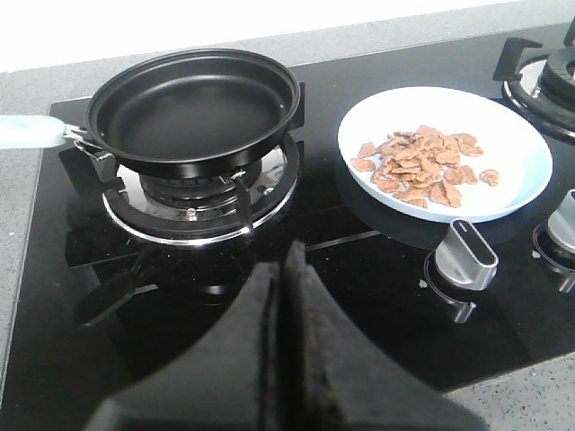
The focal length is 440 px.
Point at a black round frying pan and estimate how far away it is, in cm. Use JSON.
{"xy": [200, 112], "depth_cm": 37.5}
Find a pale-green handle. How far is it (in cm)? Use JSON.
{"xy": [21, 130], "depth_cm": 28.0}
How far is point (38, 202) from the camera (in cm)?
39.2
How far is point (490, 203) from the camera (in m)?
0.369
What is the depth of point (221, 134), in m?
0.350
